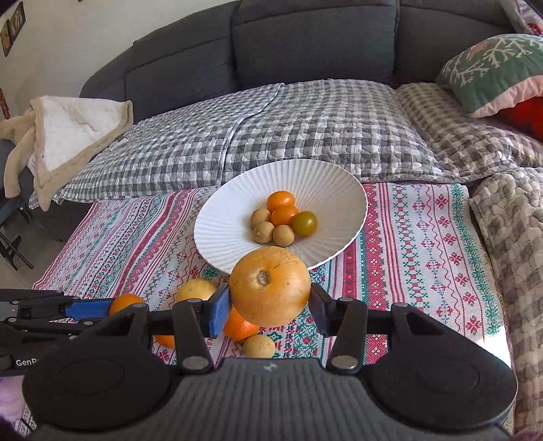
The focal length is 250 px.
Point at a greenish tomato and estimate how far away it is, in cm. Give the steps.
Position in the image: (304, 224)
Edges: (292, 224), (317, 224)
Apparent size = 317 - 292 = 25 px
True size ~ 2.9 cm
Depth = focal length * true size / apparent size = 250 * 2.9 / 25 = 29.0 cm
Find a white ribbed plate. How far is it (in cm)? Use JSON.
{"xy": [323, 189], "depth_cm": 32.6}
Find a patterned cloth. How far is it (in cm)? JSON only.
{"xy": [417, 251], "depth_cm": 24.0}
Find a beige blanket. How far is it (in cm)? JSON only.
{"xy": [67, 127], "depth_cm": 89.9}
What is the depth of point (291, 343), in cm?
21.3
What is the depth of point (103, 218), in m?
0.484
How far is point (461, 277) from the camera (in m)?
0.204
